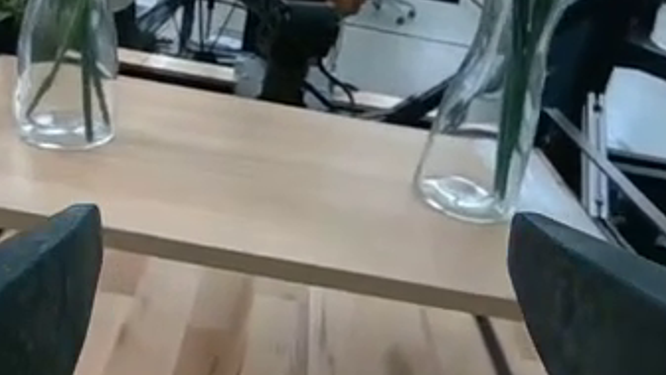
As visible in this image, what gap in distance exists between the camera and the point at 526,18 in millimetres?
330

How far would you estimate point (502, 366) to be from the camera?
1.572 ft

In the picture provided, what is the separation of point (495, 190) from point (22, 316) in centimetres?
32.3

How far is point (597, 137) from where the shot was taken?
2.530 feet

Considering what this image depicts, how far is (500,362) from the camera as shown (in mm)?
483

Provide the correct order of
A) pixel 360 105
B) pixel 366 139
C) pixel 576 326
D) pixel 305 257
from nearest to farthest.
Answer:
pixel 576 326
pixel 305 257
pixel 366 139
pixel 360 105

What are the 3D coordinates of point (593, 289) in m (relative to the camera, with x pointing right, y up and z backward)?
(0.035, -0.013, -0.092)

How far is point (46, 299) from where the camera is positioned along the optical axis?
8.0 centimetres

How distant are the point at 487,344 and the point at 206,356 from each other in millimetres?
208

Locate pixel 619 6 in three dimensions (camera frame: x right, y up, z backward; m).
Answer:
(0.316, 0.202, -0.734)

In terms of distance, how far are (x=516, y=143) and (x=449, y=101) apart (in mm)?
42

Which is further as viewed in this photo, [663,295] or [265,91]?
[265,91]

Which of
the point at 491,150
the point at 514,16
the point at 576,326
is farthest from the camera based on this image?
the point at 491,150

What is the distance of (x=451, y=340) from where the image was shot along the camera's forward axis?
1.609 ft

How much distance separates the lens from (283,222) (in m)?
0.321

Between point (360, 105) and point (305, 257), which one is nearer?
point (305, 257)

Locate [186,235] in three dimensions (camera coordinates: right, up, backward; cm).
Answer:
(-6.8, -2.2, -29.2)

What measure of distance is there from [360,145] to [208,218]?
0.460 ft

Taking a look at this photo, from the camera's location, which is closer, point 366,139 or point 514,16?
point 514,16

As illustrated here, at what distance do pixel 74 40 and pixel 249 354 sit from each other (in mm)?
235

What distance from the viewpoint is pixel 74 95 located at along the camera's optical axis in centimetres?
33.1

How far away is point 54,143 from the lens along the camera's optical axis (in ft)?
1.090

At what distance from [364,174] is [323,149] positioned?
0.113 ft
